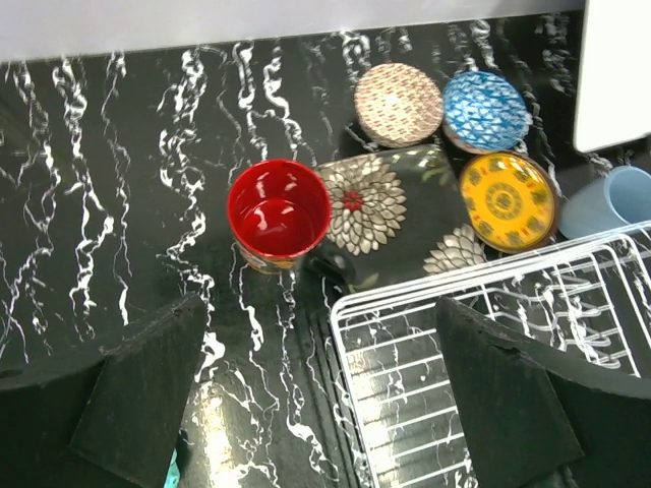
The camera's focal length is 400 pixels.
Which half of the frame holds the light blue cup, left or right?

Right

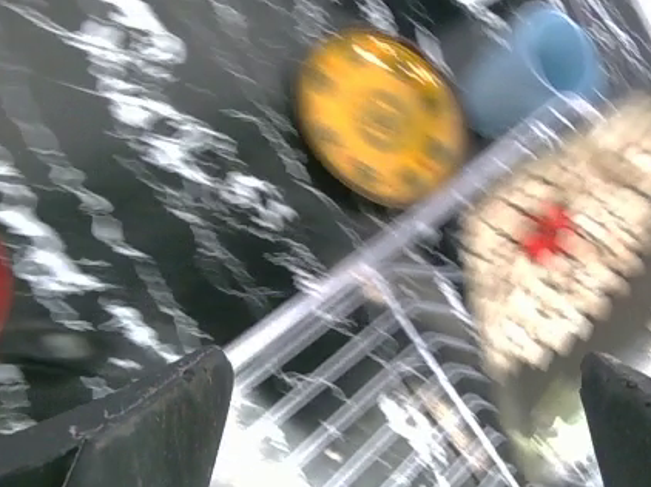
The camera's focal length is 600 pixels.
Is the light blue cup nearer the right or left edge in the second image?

Right

